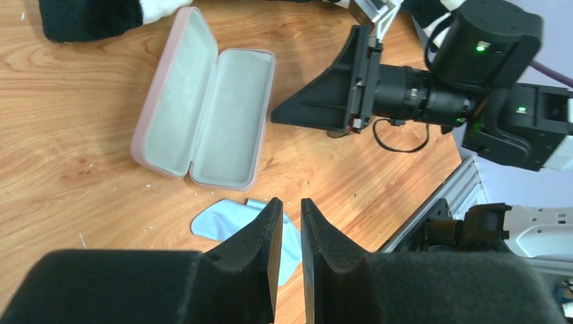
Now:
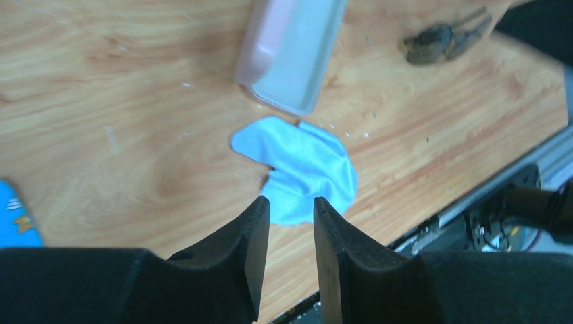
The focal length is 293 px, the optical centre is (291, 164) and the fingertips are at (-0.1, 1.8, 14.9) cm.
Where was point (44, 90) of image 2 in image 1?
[21, 212]
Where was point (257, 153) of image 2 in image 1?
[214, 233]
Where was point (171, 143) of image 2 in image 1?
[138, 238]
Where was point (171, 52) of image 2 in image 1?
[133, 161]
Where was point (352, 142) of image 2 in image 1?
[293, 209]
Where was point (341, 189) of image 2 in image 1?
[289, 250]
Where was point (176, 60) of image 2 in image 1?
[138, 167]
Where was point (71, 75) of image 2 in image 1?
[46, 195]
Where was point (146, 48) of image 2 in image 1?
[112, 161]
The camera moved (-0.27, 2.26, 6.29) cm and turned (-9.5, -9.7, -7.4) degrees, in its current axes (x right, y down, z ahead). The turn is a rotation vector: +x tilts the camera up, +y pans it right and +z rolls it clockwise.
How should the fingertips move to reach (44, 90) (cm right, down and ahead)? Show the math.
Same point in image 1: (21, 212)
Lens distortion: small
With the camera's turn undone = (21, 212) rotated by (9.5, 9.7, 7.4) degrees = (101, 132)
Parallax in x = 101 - 44 = 57 px
Pixels from centre = 101 - 291 = -190 px
Depth = (focal length * move right - pixels from centre * move ahead) / parallax = (293 * (-0.27) - (-190) * 6.29) / 57 = (-79.11 - (-1195.1)) / 57 = 1115.99 / 57 = 19.6 cm
Right of the camera ~ -16.8 cm
Down from the camera ~ -5.1 cm
From the fingertips = (right, down, depth) - fingertips = (-16.8, -5.1, 19.6) - (-0.1, 1.8, 14.9) = (-16.7, -6.9, 4.7) cm
Between the fingers? no
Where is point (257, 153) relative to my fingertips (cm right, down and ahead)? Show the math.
Same point in image 1: (214, 233)
Lens distortion: small
With the camera's turn undone = (214, 233) rotated by (9.5, 9.7, 7.4) degrees = (262, 175)
Parallax in y = 175 - 153 = 22 px
Pixels from centre = 175 - 164 = 11 px
Depth = (focal length * move down - pixels from centre * move ahead) / parallax = (293 * 2.26 - 11 * 6.29) / 22 = (662.18 - 69.19) / 22 = 592.99 / 22 = 27.0 cm
Right of the camera = (x - centre x) * depth / focal length = (257 - 291) * 27.0 / 293 = -3.1 cm
Down from the camera = (y - centre y) * depth / focal length = (153 - 164) * 27.0 / 293 = -1.0 cm
From the fingertips = (right, down, depth) - fingertips = (-3.1, -1.0, 27.0) - (-0.1, 1.8, 14.9) = (-3.0, -2.8, 12.1) cm
Between the fingers? no
